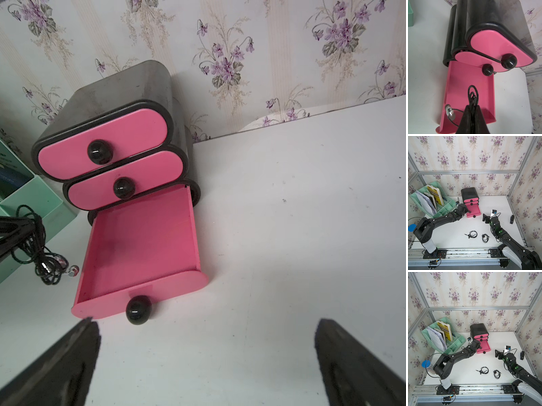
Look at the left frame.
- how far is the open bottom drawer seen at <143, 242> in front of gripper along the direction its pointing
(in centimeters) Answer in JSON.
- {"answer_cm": 23.6}
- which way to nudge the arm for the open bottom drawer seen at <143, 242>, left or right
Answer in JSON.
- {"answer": "left"}
